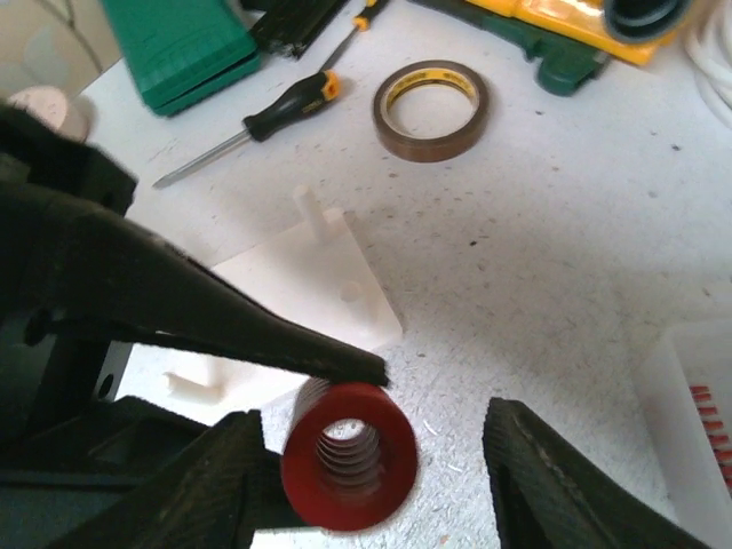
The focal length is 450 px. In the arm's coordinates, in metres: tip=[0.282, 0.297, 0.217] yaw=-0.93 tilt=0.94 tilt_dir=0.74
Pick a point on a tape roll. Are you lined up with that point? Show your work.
Tape roll: at (426, 73)
Spot straight below the gripper: (367, 426)
Offset right in the image ≈ 0.027 m
Offset up in the image ≈ 0.322 m
Image right, in the arm's axes = (cos(yaw), sin(yaw)) = (cos(-0.93), sin(-0.93)) = (0.598, -0.802)
Image up, in the arm's axes = (-sin(yaw), cos(yaw)) = (0.802, 0.598)
Move = offset right × image right + offset up × image up = 0.027 × (0.598, -0.802) + 0.322 × (0.802, 0.598) = (0.274, 0.171) m
Target = tip + move = (0.282, 0.297) + (0.274, 0.171) = (0.556, 0.468) m
Length of the move = √(0.274² + 0.171²) = 0.323 m
Lined up (within 0.02 m)? 0.323 ≥ 0.02, so no
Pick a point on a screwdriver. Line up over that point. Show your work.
Screwdriver: at (305, 97)
Spot straight below the gripper: (367, 426)
Offset right in the image ≈ -0.080 m
Offset up in the image ≈ 0.299 m
Image right, in the arm's axes = (cos(yaw), sin(yaw)) = (cos(-0.93), sin(-0.93)) = (0.598, -0.802)
Image up, in the arm's axes = (-sin(yaw), cos(yaw)) = (0.802, 0.598)
Move = offset right × image right + offset up × image up = -0.080 × (0.598, -0.802) + 0.299 × (0.802, 0.598) = (0.192, 0.243) m
Target = tip + move = (0.282, 0.297) + (0.192, 0.243) = (0.474, 0.540) m
Length of the move = √(0.192² + 0.243²) = 0.310 m
Lined up before the move (within 0.02 m)? 0.310 ≥ 0.02, so no
